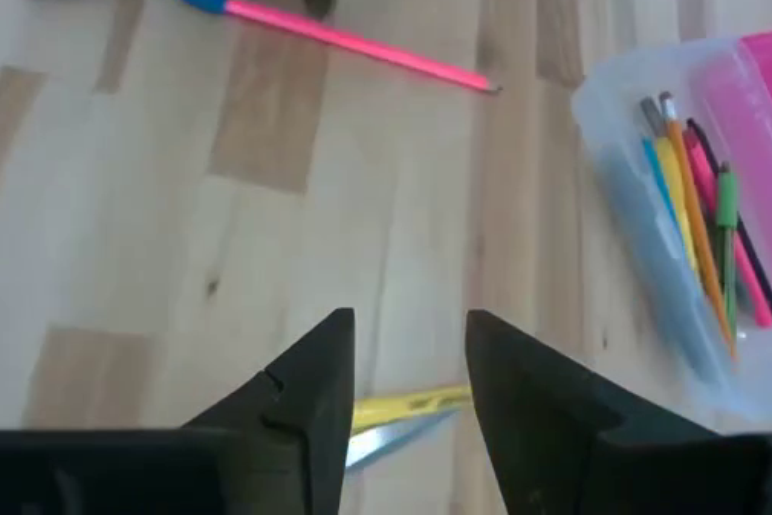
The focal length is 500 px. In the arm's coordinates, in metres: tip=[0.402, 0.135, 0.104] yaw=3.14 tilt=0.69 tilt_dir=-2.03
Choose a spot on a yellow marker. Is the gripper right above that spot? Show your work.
Yellow marker: pixel (375, 410)
Where the gripper would land: (296, 349)
Gap right in the picture ≈ 0.035 m
Gap up in the picture ≈ -0.026 m
Picture right, in the arm's axes = (cos(yaw), sin(yaw)) = (cos(3.14), sin(3.14)) = (-1.000, 0.002)
Picture up, in the arm's axes = (-sin(yaw), cos(yaw)) = (-0.002, -1.000)
Move = gap right * picture right + gap up * picture up = 0.035 * (-1.000, 0.002) + (-0.026) * (-0.002, -1.000) = (-0.035, 0.026) m
Target = tip + move = (0.402, 0.135) + (-0.035, 0.026) = (0.367, 0.161) m
Distance to move = sqrt((-0.035)^2 + 0.026^2) = 0.044 m
Lined up (within 0.02 m)? 0.044 >= 0.02, so no
